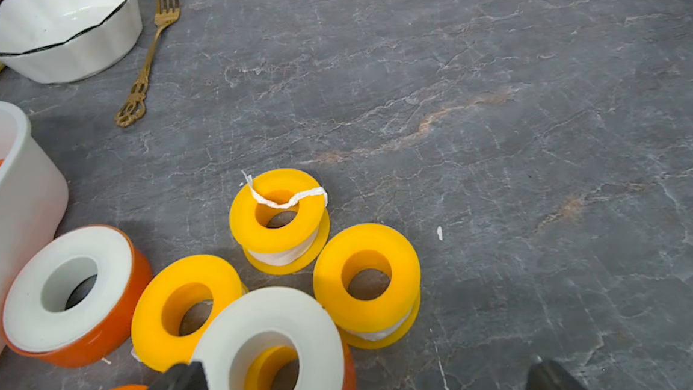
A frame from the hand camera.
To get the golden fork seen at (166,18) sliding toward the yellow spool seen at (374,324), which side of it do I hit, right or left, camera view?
left
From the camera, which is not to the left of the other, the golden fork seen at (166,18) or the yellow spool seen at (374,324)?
the yellow spool
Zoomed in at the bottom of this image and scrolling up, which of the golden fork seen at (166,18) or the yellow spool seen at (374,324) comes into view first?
the yellow spool
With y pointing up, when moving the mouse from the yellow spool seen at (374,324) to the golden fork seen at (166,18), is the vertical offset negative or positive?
positive
